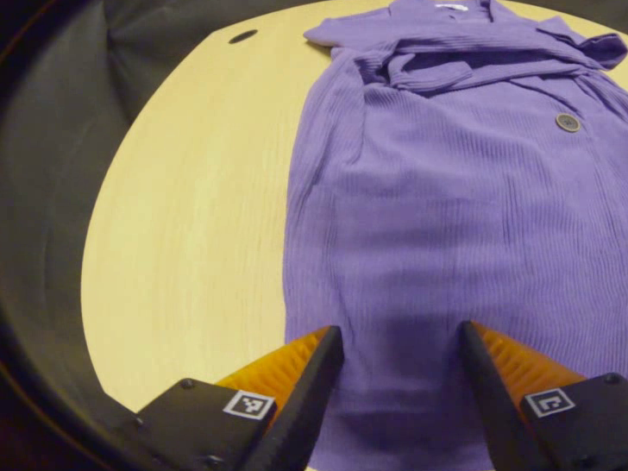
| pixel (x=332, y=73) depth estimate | 201mm |
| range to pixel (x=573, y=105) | 143mm |
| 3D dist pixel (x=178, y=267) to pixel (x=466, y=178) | 238mm |
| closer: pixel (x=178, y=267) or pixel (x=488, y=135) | pixel (x=488, y=135) |
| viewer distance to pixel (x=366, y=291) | 153mm |
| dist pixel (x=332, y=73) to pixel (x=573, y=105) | 234mm |
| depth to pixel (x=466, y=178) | 158mm |
